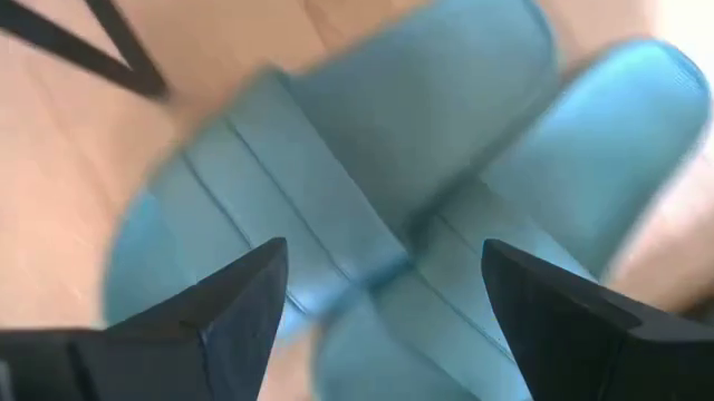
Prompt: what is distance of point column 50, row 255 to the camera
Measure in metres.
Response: About 0.185 metres.

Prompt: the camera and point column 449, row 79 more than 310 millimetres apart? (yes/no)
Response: No

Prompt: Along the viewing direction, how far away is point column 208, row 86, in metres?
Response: I'd say 0.197 metres.

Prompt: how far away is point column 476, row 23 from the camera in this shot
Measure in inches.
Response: 7.7 inches or so.

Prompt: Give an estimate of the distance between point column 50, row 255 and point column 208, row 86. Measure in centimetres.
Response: 11.9 centimetres

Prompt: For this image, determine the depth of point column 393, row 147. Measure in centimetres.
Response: Approximately 18.8 centimetres.

